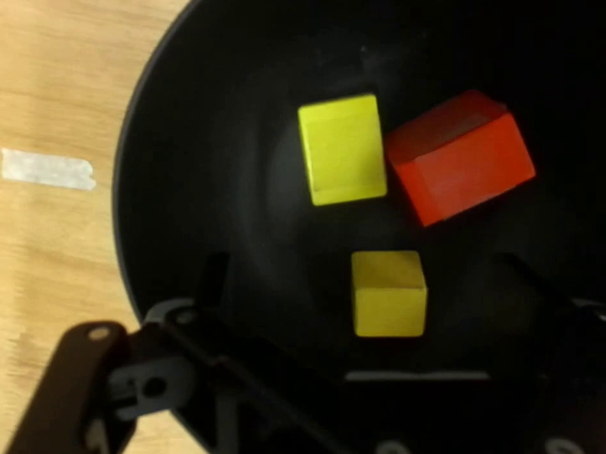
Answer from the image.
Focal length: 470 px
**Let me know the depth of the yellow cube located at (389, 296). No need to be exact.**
About 18 centimeters.

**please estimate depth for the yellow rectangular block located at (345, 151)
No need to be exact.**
Roughly 17 centimeters.

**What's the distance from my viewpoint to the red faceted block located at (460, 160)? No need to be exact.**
16 centimeters.

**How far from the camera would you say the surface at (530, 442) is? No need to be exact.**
The depth is 7 centimeters.

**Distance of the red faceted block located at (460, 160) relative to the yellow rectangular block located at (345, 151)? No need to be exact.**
Somewhere around 4 centimeters.

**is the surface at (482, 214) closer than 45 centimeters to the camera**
yes

